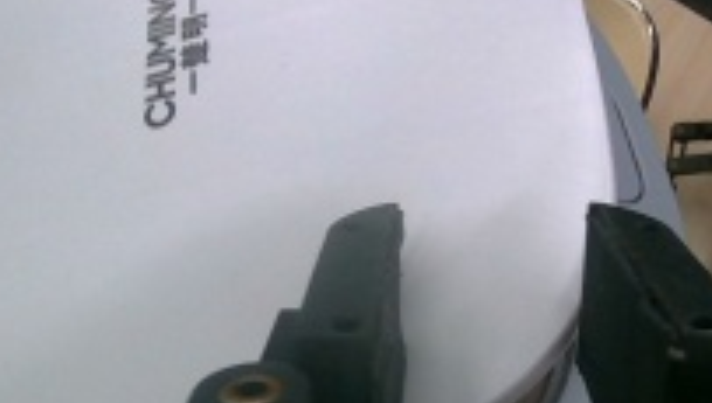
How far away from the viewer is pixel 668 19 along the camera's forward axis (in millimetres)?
611

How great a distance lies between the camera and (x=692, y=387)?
0.069 metres

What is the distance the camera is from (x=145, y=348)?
11.2cm

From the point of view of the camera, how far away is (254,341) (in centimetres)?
11.0

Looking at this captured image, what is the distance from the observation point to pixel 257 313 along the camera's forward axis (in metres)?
0.113

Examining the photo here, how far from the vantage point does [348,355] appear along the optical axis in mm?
75

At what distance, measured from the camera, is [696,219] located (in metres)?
0.501

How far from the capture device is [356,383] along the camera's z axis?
0.243 ft

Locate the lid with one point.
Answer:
(166,152)

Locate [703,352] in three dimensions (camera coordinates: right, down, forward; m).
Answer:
(0.033, 0.014, 0.068)

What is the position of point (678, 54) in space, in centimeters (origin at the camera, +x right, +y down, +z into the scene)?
(25.7, -11.7, 58.9)
